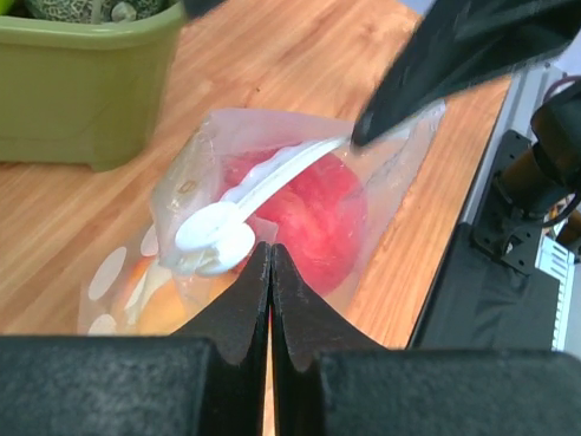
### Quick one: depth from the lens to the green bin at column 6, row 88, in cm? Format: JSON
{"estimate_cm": 26.4}

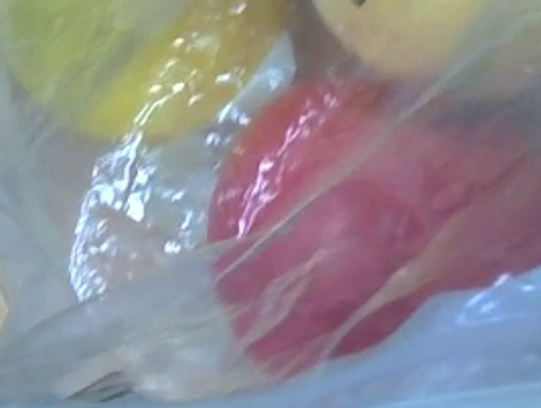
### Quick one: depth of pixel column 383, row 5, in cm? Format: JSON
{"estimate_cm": 16.2}

